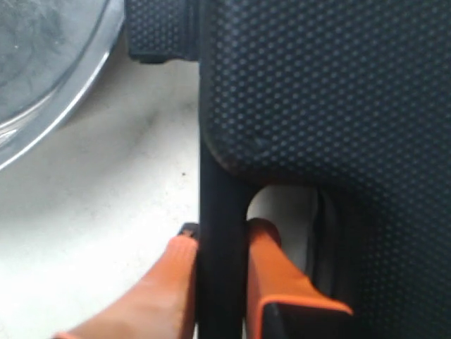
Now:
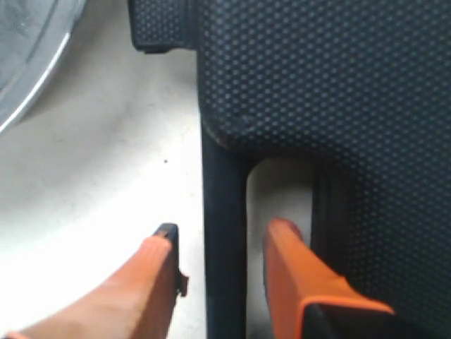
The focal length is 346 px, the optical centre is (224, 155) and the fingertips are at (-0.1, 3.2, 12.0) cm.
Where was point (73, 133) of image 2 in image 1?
[97, 145]
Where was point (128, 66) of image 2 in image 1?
[153, 83]
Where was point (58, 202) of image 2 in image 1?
[80, 211]
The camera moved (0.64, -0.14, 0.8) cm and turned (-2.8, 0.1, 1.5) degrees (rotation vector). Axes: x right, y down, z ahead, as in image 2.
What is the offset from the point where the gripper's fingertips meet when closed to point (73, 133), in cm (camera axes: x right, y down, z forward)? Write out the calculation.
Match in image 1: (97, 145)
Lens distortion: small
Without the rotation = (97, 145) rotated by (2.8, -0.1, -1.5) degrees = (96, 131)
Disparity in x = 96 − 73 = 23 px
Pixels from centre = 96 − 224 = -128 px
Depth = (focal length × move right − pixels from centre × move ahead) ÷ disparity = (346 × 0.64 − (-128) × 0.8) ÷ 23 = (221.44 − (-102.4)) ÷ 23 = 323.84 ÷ 23 = 14.1 cm
Right of the camera = (x − centre x) × depth ÷ focal length = (73 − 224) × 14.1 ÷ 346 = -6.2 cm
Down from the camera = (y − centre y) × depth ÷ focal length = (133 − 155) × 14.1 ÷ 346 = -0.9 cm
Offset = (right, down, depth) − fingertips = (-6.2, -0.9, 14.1) − (-0.1, 3.2, 12.0) = (-6.1, -4.1, 2.1) cm
Would the fingertips close on that exact spot? no
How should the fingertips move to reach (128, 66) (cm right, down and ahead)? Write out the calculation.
Match in image 1: (153, 83)
Lens distortion: small
Without the rotation = (153, 83) rotated by (2.8, -0.1, -1.5) degrees = (149, 67)
Disparity in x = 149 − 128 = 21 px
Pixels from centre = 149 − 224 = -75 px
Depth = (focal length × move right − pixels from centre × move ahead) ÷ disparity = (346 × 0.64 − (-75) × 0.8) ÷ 21 = (221.44 − (-60)) ÷ 21 = 281.44 ÷ 21 = 13.4 cm
Right of the camera = (x − centre x) × depth ÷ focal length = (128 − 224) × 13.4 ÷ 346 = -3.7 cm
Down from the camera = (y − centre y) × depth ÷ focal length = (66 − 155) × 13.4 ÷ 346 = -3.4 cm
Offset = (right, down, depth) − fingertips = (-3.7, -3.4, 13.4) − (-0.1, 3.2, 12.0) = (-3.6, -6.6, 1.4) cm
Would the fingertips close on that exact spot? no
